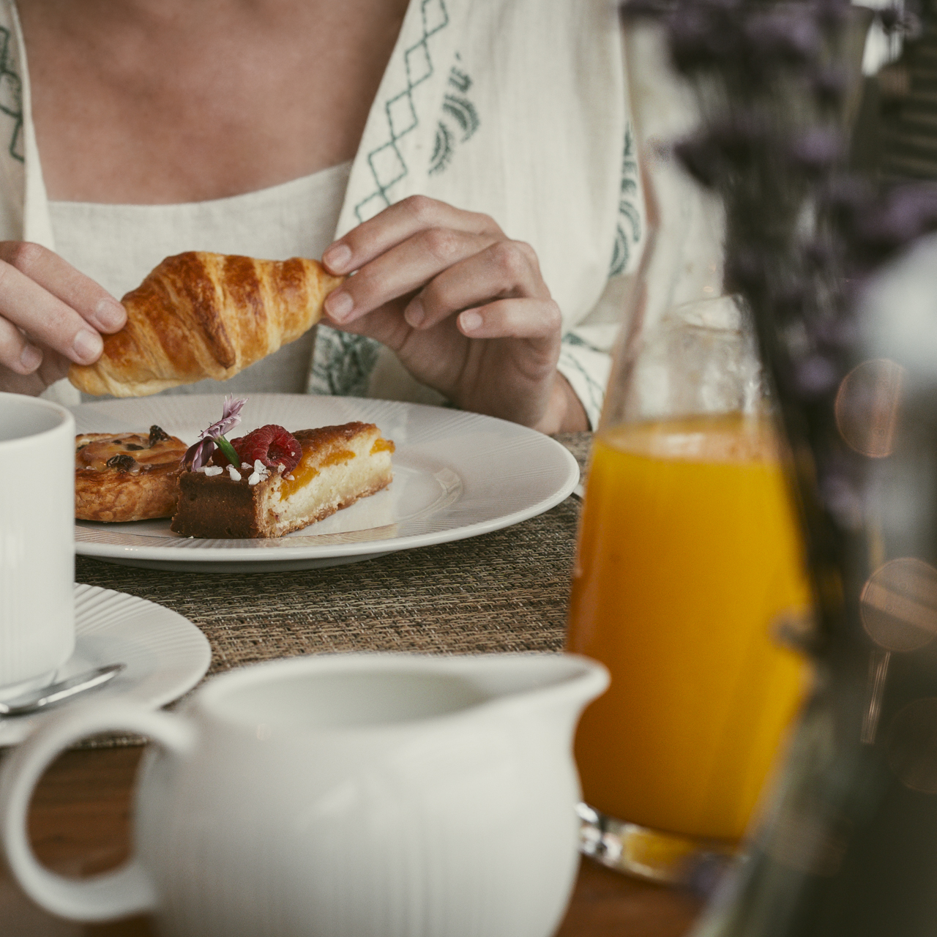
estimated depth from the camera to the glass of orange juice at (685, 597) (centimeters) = 49
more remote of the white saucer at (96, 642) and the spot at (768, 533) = white saucer at (96, 642)
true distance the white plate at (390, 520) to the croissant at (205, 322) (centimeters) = 16
